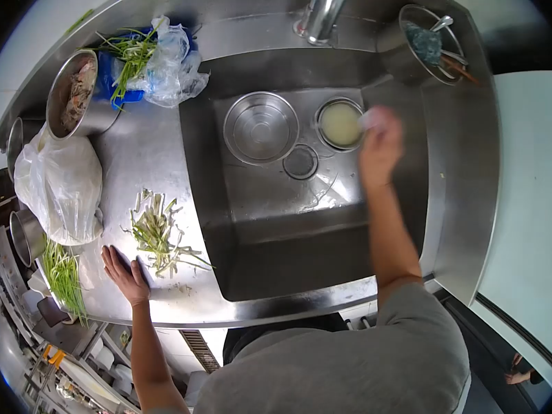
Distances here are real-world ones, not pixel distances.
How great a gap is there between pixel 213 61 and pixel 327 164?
19.29 inches

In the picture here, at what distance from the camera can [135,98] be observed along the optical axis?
0.297 m

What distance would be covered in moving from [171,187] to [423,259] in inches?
24.68

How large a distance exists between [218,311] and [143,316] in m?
0.190

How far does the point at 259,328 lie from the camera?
41.2 centimetres

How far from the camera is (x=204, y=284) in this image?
426mm

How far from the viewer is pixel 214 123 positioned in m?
0.608

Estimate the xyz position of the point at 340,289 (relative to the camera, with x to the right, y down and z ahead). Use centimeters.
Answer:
(15.1, 19.4, 45.5)

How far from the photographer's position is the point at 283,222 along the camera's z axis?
0.716 m

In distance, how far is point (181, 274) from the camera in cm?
41.7

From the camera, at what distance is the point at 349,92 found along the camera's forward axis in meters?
0.605

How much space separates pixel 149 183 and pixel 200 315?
33.2 centimetres

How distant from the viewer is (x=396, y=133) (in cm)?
28.7

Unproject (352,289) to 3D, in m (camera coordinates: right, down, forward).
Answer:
(0.181, 0.197, 0.458)

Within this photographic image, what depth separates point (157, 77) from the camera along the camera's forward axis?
250mm

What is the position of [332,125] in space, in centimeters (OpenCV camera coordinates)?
(16.3, -23.7, 57.1)
